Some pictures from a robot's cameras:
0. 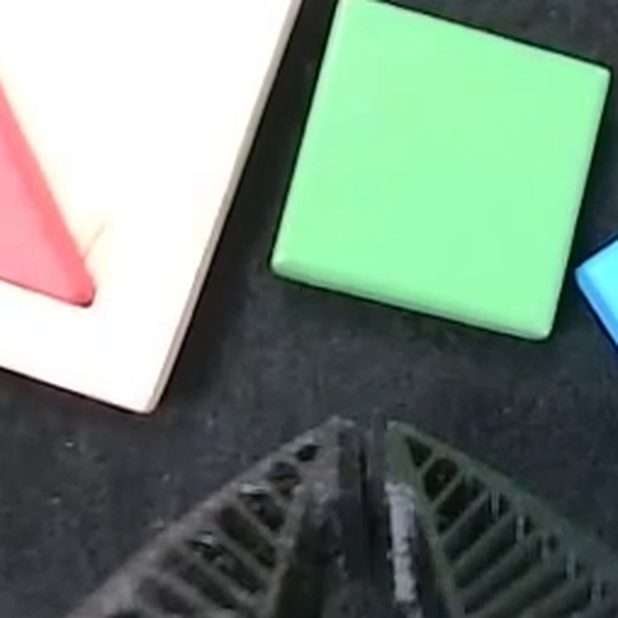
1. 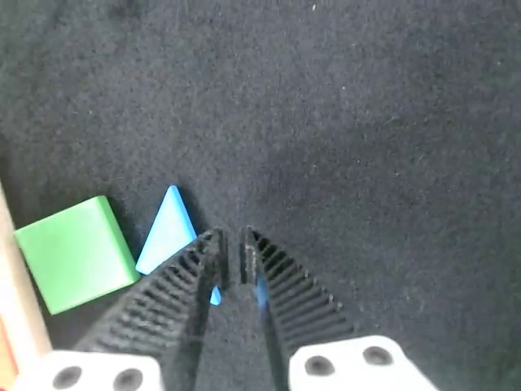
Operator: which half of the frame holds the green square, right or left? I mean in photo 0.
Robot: right
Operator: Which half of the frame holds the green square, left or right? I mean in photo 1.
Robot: left
